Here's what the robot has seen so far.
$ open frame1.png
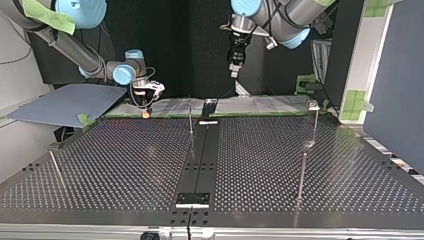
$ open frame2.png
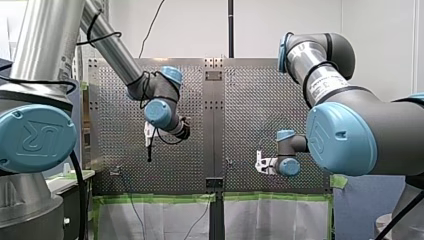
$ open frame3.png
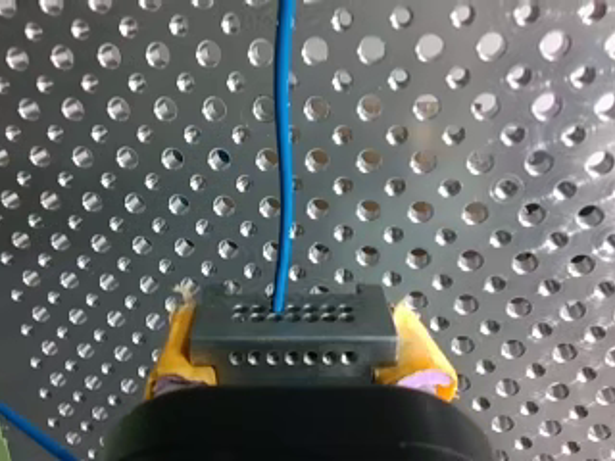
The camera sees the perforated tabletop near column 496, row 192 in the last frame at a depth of 0.22 m.
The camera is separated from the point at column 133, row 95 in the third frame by 0.23 m.
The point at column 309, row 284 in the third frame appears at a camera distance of 0.25 m.
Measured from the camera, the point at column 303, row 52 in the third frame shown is 0.21 m away.
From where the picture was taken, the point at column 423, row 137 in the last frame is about 0.22 m away.
